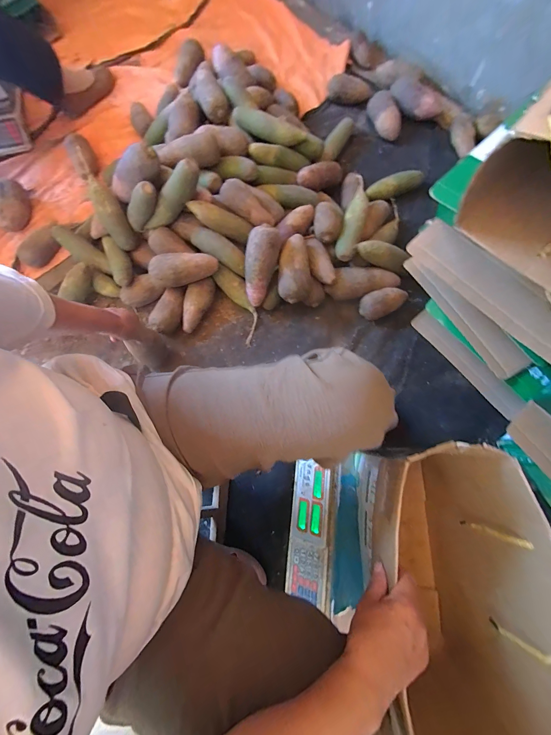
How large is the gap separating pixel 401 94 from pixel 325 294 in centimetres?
74.0

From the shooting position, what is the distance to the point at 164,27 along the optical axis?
1075 mm

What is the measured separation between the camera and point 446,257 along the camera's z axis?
0.588 meters

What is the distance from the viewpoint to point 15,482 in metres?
0.182

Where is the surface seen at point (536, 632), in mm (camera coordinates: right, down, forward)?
(330, 334, 375)

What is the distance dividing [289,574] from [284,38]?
5.405ft

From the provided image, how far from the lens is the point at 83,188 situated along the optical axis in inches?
36.66

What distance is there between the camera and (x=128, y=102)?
0.991m

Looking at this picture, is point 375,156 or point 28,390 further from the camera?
point 375,156

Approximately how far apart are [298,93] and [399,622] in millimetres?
1471

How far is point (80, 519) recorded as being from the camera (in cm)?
21.4

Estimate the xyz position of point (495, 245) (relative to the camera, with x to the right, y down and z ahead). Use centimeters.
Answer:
(30.6, -16.9, 41.4)

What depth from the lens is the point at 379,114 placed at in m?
0.875

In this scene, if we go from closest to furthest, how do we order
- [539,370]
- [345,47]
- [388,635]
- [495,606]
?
1. [388,635]
2. [495,606]
3. [539,370]
4. [345,47]

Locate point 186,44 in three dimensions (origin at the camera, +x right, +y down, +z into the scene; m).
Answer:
(-0.295, -1.066, 0.981)

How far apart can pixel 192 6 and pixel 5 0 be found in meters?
0.583

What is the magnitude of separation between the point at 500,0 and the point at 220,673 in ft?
4.739

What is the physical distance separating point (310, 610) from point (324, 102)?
51.20 inches

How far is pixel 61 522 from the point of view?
0.203m

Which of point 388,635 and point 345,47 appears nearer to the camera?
point 388,635

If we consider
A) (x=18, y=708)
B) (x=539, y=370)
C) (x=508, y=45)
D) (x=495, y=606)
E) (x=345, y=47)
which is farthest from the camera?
(x=345, y=47)

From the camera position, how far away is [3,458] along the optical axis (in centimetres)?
17.8

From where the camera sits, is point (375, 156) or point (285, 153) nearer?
point (285, 153)
